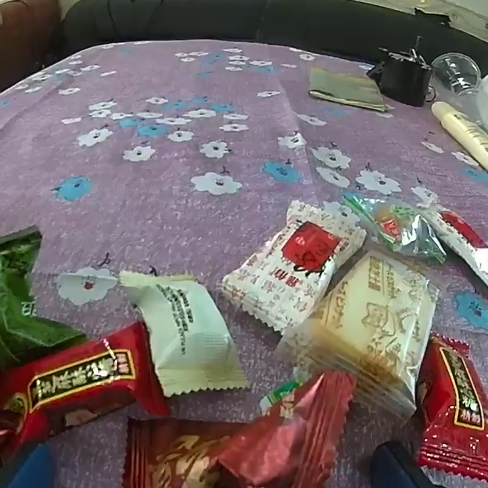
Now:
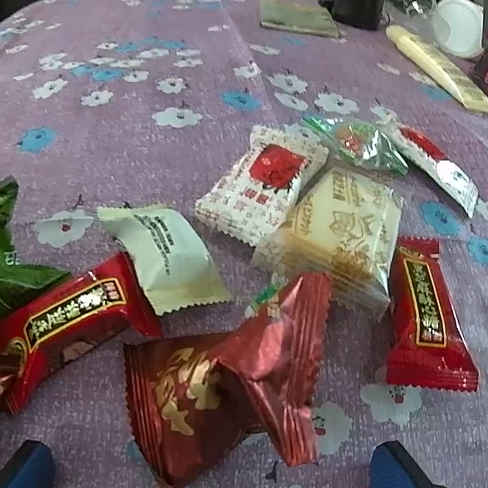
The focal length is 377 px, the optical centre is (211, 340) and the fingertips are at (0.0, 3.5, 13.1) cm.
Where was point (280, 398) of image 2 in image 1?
out of view
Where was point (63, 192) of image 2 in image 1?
[91, 247]
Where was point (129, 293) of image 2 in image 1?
[140, 368]
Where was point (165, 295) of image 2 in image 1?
[177, 375]
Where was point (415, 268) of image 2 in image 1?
[451, 356]
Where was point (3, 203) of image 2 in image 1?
[25, 252]
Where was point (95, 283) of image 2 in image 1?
[106, 352]
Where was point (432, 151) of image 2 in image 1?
[471, 238]
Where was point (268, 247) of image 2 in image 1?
[295, 338]
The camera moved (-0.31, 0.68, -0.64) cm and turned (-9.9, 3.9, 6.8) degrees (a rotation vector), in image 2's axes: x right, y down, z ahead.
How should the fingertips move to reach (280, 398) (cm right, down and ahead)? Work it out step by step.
Same point in image 1: out of view, so can't triangulate
Depth by eye ≈ 8.7 cm
Right of the camera = (x - centre x) * depth / focal length = (280 - 211) * 8.7 / 377 = 1.6 cm
Down from the camera = (y - centre y) * depth / focal length = (398 - 340) * 8.7 / 377 = 1.3 cm
From the fingertips = (right, down, depth) - fingertips = (1.6, 1.3, 8.7) - (0.0, 3.5, 13.1) = (1.6, -2.2, -4.4) cm
Between the fingers? no
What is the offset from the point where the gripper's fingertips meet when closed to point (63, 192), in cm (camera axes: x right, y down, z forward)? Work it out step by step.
Same point in image 1: (91, 247)
Lens distortion: too large to triangulate
Depth by eye ≈ 16.0 cm
Right of the camera ≈ -7.0 cm
Down from the camera ≈ -7.1 cm
From the fingertips = (right, down, depth) - fingertips = (-7.0, -7.1, 16.0) - (0.0, 3.5, 13.1) = (-7.0, -10.6, 2.9) cm
Between the fingers? no
